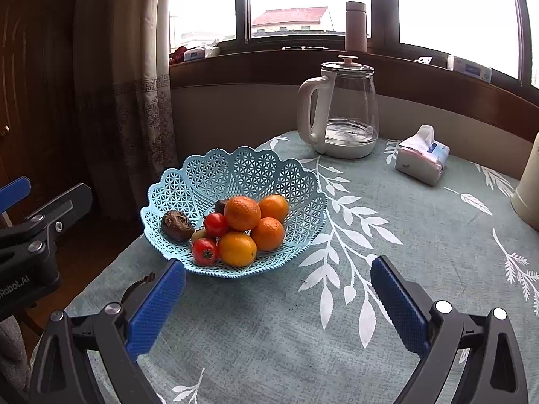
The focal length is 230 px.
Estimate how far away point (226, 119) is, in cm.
83.7
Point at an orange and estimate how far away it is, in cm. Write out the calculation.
Location: (268, 234)
Endpoints: (257, 225), (279, 245)
Apparent size = √((279 - 257)² + (245 - 225)²) = 30 px
Actual size ≈ 3.2 cm
Distance from the camera = focal length · actual size / apparent size = 230 · 3.2 / 30 = 24.5 cm
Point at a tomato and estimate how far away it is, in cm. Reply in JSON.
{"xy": [205, 254], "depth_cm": 21.6}
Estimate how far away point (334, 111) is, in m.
0.431
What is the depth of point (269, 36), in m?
0.740
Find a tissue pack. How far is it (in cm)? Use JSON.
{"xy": [421, 155], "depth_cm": 37.0}
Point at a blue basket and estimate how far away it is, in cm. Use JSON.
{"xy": [218, 174], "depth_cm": 34.0}
